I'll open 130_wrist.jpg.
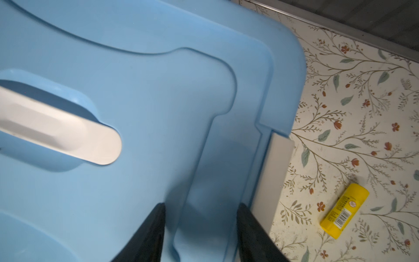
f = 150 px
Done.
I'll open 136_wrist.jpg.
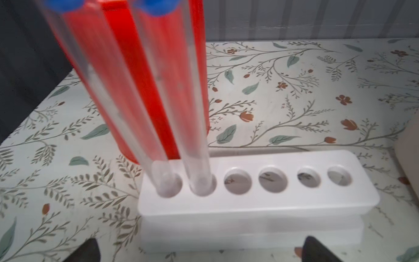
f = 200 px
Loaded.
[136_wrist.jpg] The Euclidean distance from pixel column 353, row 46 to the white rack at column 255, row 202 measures 12.9 inches.
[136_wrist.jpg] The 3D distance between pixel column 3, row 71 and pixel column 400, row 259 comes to 17.9 inches.
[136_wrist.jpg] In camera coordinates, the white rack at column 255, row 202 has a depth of 4.7 inches.
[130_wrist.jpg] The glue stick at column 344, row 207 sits 10.1 inches from the camera.
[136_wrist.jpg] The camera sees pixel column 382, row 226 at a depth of 6.1 inches.
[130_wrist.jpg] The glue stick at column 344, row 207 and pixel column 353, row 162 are 3.3 inches apart.
